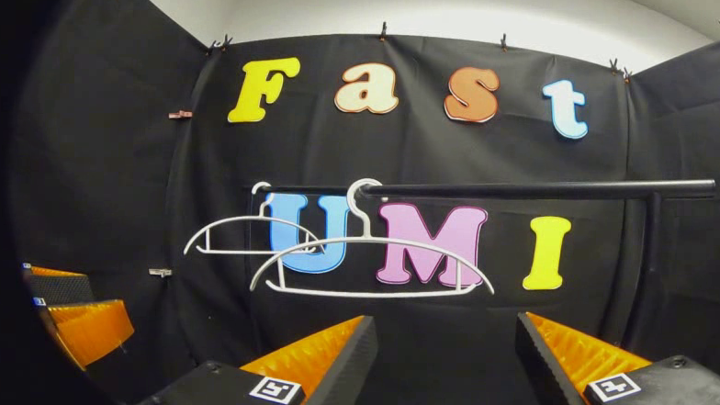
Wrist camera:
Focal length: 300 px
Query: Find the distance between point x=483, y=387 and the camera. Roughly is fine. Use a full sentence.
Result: The depth of point x=483, y=387 is 32 in.
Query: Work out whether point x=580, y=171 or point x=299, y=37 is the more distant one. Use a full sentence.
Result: When point x=580, y=171 and point x=299, y=37 are compared by camera distance, the farther is point x=299, y=37.
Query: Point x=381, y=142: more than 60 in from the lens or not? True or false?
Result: False
